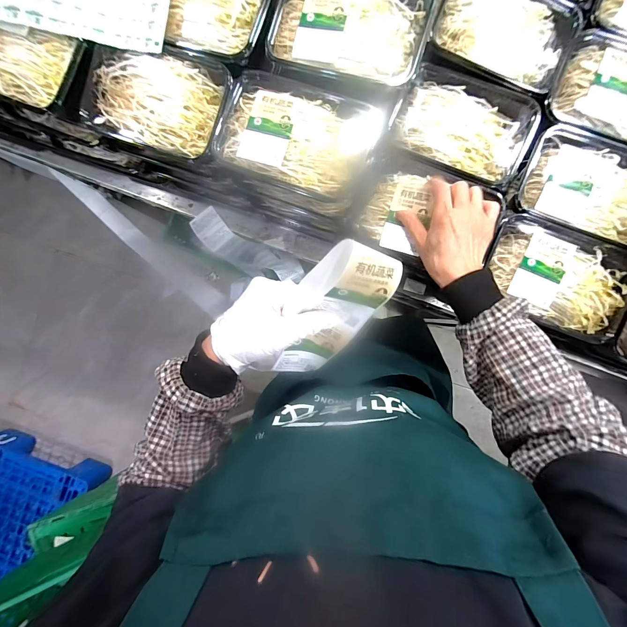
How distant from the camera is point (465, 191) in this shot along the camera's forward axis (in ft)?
1.251

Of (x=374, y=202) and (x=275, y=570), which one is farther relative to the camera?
(x=374, y=202)

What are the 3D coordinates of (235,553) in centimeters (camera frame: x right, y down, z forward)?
(-4.7, 14.3, 18.5)

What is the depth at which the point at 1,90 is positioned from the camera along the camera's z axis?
395 millimetres

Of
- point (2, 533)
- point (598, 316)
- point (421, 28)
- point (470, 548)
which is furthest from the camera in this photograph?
point (2, 533)

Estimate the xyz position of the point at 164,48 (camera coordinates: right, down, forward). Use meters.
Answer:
(-0.181, -0.321, 0.378)

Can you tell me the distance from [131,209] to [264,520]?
4.214 feet

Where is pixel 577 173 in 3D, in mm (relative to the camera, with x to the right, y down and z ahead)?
(342, -182, 403)

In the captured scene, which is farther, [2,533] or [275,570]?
[2,533]

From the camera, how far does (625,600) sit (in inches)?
6.28

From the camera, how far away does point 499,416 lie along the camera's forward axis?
35.3cm

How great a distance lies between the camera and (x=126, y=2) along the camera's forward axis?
0.374 meters

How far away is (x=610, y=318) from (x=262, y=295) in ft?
1.478

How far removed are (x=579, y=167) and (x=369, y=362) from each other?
0.380m

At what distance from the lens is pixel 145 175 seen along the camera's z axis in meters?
0.552

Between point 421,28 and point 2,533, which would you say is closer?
point 421,28

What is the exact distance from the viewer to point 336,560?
0.560ft

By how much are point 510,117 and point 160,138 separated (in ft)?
1.509

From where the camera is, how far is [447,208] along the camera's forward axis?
36.9 cm

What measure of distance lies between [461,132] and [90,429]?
77.44 inches

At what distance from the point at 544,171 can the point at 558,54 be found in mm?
160

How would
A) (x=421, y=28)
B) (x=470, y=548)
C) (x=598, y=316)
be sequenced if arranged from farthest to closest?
(x=598, y=316)
(x=421, y=28)
(x=470, y=548)

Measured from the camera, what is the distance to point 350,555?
17.1 cm
